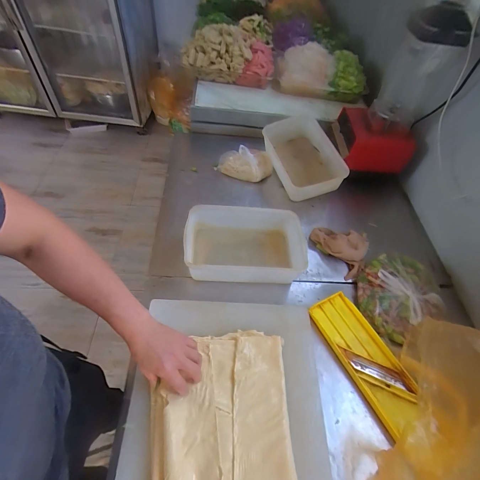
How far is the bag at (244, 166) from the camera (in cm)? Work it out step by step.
Opposite edges: (220, 156), (272, 172)
Actual size ≈ 17.6 cm
Apparent size = √((272 − 220)² + (172 − 156)²) = 54 px
Focal length ≈ 280 px
Depth = focal length × actual size / apparent size = 280 × 17.6 / 54 = 91.3 cm
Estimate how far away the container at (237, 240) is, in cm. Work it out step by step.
Opposite edges: (183, 242), (307, 247)
Actual size ≈ 30.1 cm
Apparent size = √((307 − 183)² + (247 − 242)²) = 124 px
Depth = focal length × actual size / apparent size = 280 × 30.1 / 124 = 68.0 cm
